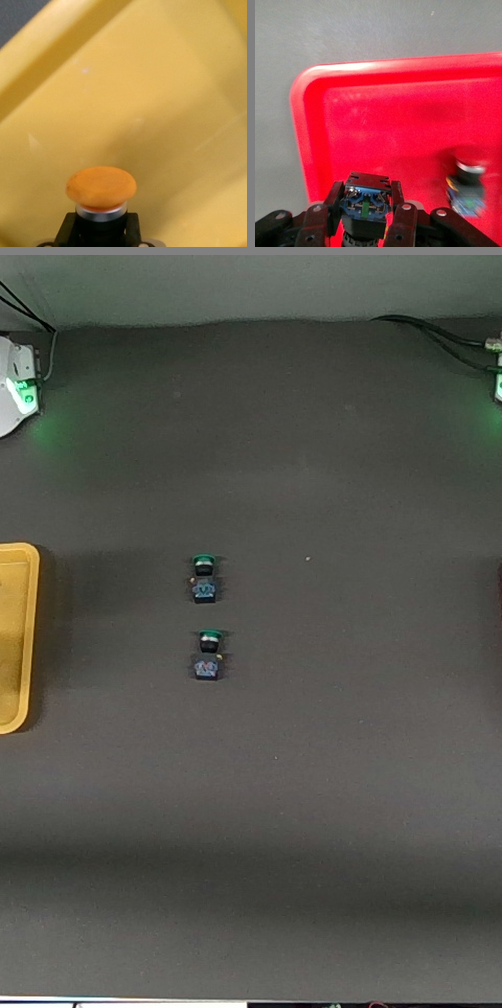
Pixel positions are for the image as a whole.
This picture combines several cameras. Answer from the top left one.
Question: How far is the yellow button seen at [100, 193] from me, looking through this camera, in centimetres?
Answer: 14 centimetres

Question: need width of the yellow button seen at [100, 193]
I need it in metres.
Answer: 0.04 metres

